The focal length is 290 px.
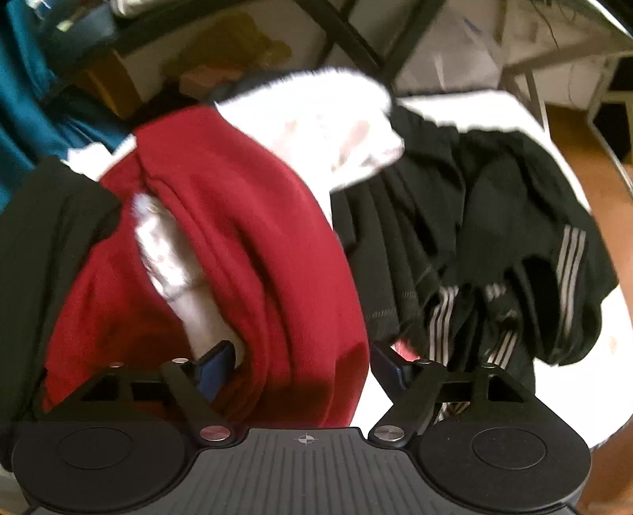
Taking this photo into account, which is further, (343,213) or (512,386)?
(343,213)

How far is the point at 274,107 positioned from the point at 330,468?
27.1 centimetres

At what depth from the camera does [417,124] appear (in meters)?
0.269

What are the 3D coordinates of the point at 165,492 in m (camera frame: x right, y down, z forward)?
(-0.024, 0.037, 0.037)

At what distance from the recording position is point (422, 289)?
203 mm

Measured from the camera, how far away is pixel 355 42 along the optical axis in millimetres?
365

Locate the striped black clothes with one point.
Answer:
(494,245)

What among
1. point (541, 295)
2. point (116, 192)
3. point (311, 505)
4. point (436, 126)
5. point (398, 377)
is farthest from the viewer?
point (436, 126)

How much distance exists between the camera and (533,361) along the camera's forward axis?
0.594 ft

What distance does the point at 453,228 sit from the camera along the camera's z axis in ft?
0.699

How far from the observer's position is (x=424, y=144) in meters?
0.247

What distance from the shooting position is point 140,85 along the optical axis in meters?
0.599

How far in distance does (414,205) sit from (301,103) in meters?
0.133

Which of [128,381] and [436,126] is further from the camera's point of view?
[436,126]

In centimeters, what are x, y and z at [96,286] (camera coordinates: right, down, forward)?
(-14.1, 0.7, 16.9)

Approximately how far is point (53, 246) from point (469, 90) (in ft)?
1.827

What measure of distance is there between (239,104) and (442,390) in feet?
0.936

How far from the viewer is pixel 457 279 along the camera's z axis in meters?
0.205

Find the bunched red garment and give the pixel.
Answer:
[253,245]
